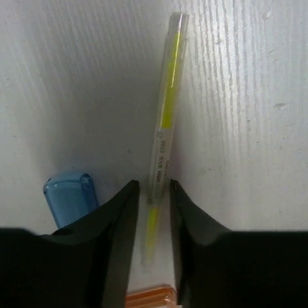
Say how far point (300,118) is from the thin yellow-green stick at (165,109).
0.073 m
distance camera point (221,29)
0.118 m.
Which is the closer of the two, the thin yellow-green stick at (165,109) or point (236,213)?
The thin yellow-green stick at (165,109) is nearer the lens.
